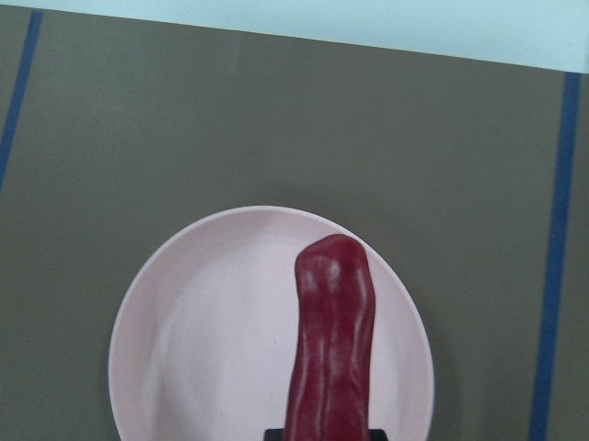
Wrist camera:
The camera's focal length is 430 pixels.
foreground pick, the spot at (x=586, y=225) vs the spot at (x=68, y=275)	The spot at (x=586, y=225)
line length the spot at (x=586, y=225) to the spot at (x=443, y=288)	10.0 cm
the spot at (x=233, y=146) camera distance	31.2 cm
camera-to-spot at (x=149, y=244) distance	31.0 cm
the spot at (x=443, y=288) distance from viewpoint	28.1 cm
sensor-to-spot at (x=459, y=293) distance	27.9 cm
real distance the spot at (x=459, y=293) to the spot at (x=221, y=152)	19.2 cm
